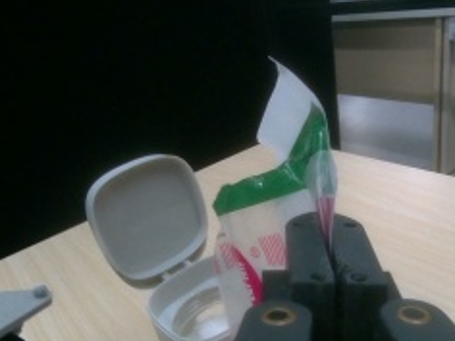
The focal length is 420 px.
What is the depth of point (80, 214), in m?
0.909
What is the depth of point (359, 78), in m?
1.920
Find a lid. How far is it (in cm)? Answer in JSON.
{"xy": [147, 216], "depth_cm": 27.5}
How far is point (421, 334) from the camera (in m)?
0.064
